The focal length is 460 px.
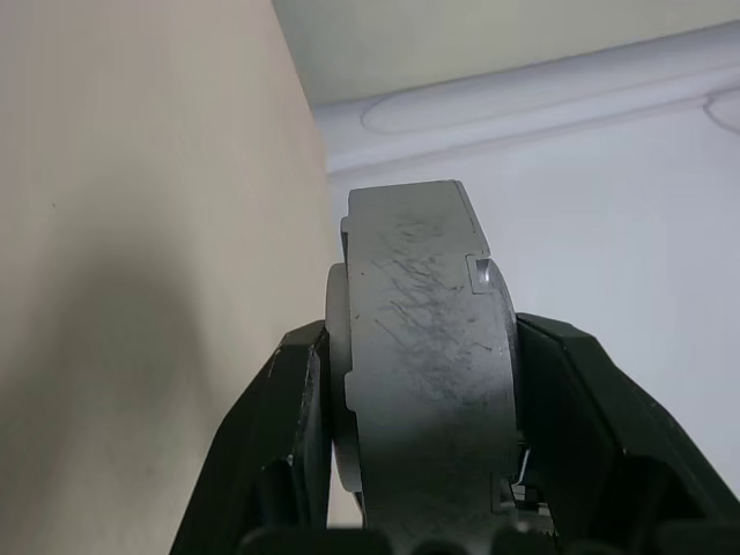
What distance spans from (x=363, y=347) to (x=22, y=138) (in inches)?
4.97

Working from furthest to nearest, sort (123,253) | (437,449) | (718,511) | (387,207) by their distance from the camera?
(123,253) > (387,207) > (437,449) > (718,511)

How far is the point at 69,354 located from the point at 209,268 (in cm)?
11.1

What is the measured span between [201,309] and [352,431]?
0.16 meters

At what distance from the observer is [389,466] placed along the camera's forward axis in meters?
0.08

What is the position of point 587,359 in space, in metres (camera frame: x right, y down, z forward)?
(0.035, 0.013, 0.073)

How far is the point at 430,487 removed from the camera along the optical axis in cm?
8.0

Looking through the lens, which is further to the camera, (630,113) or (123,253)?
(630,113)

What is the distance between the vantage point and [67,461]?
4.86 inches

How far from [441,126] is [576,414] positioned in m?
0.90

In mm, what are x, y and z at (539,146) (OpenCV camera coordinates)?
(325, -252, 870)

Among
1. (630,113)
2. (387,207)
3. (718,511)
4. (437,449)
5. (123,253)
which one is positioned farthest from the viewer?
(630,113)

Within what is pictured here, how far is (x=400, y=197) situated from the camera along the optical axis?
4.41 inches

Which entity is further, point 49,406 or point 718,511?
point 49,406

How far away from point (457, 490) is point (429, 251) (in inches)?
1.78

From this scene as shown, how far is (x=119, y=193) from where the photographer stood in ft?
0.58

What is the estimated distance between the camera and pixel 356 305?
8.6 cm

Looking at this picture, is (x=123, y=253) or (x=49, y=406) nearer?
(x=49, y=406)

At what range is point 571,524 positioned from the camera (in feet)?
0.23

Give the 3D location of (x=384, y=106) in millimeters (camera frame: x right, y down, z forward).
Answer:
(32, -350, 934)

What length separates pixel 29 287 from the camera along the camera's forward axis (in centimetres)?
12.4

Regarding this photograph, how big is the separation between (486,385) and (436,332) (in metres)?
0.01

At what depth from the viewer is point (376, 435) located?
7.9 centimetres
